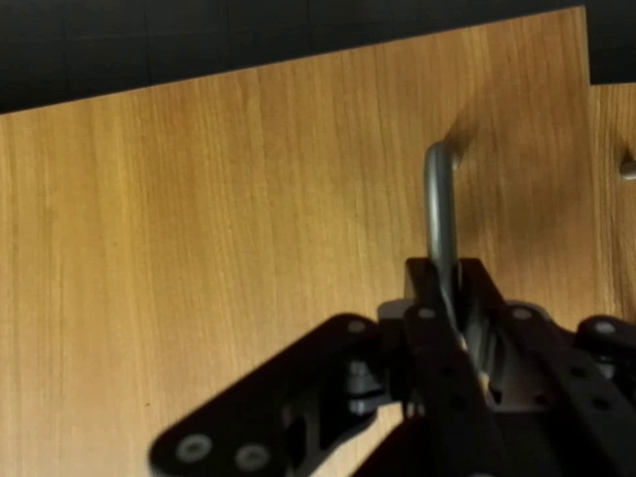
- Quick one: depth of the spot at column 483, row 318? (Unit: centimetres)
- about 13.4 centimetres
- Can you tell how far the spot at column 557, row 269 is from the camera? (Unit: centimetres)
- about 18.2 centimetres
- More than 23 centimetres between the camera and the spot at column 275, row 362?
- no
